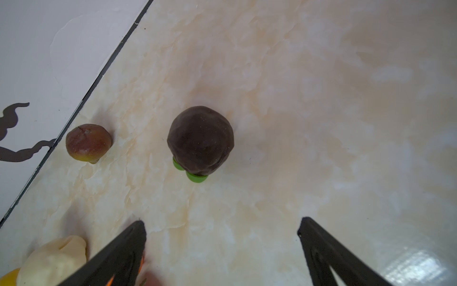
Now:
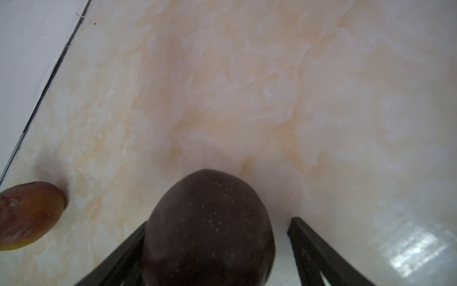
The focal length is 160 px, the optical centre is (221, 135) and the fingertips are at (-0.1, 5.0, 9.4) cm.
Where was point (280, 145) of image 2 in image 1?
[248, 104]
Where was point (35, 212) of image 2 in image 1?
[97, 139]
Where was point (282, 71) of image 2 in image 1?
[253, 62]
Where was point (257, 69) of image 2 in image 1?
[240, 60]
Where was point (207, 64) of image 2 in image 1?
[212, 56]
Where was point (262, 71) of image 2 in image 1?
[242, 61]
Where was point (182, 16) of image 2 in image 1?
[200, 27]
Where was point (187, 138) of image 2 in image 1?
[195, 100]
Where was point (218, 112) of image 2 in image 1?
[216, 84]
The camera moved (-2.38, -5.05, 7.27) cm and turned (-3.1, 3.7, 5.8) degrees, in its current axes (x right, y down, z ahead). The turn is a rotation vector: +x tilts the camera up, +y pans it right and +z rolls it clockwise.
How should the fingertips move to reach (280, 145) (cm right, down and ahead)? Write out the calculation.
Same point in image 1: (248, 104)
Lens distortion: small, but non-square pixels can throw off triangulation
Depth ~ 10.3 cm
Right of the camera = (x - centre x) * depth / focal length = (280 - 221) * 10.3 / 160 = 3.8 cm
Down from the camera = (y - centre y) * depth / focal length = (145 - 135) * 10.3 / 160 = 0.6 cm
From the fingertips = (right, down, depth) - fingertips = (3.8, 0.6, 10.3) - (-0.1, 5.0, 9.4) = (3.9, -4.4, 0.9) cm
Would the fingertips close on that exact spot? no
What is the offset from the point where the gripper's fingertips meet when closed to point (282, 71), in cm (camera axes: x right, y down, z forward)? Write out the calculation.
Same point in image 1: (253, 62)
Lens distortion: small
Without the rotation = (253, 62) rotated by (3.1, -3.7, -5.8) degrees = (235, 50)
Parallax in x = 235 - 282 = -47 px
Pixels from centre = 235 - 221 = 14 px
Depth = (focal length * move right - pixels from centre * move ahead) / parallax = (160 * (-2.38) - 14 * 7.27) / (-47) = (-380.8 - 101.78) / (-47) = -482.58 / (-47) = 10.3 cm
Right of the camera ~ 3.9 cm
Down from the camera ~ -3.8 cm
From the fingertips = (right, down, depth) - fingertips = (3.9, -3.8, 10.3) - (-0.1, 5.0, 9.4) = (4.0, -8.8, 0.9) cm
Would the fingertips close on that exact spot? no
